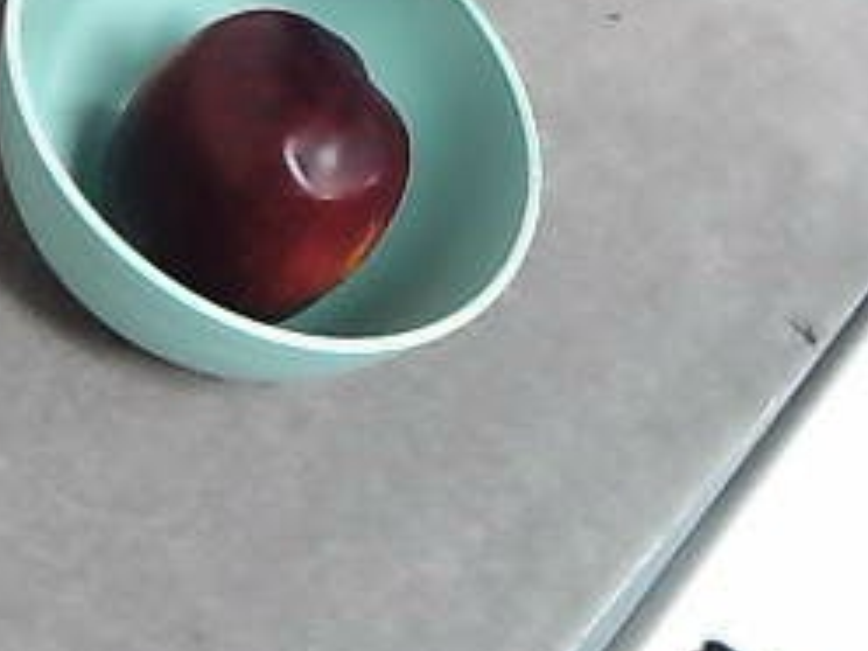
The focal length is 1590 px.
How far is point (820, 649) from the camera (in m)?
0.392
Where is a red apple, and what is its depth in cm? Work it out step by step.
Pixel: (260, 162)
Endpoints: (161, 65), (359, 263)
Size in the image = √((359 - 161)² + (263 - 65)²) = 280 px
Real size ≈ 5.9 cm
Depth = focal length · real size / size in the image = 1590 · 5.9 / 280 = 33.5 cm
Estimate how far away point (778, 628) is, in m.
0.390
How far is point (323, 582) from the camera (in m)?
0.342
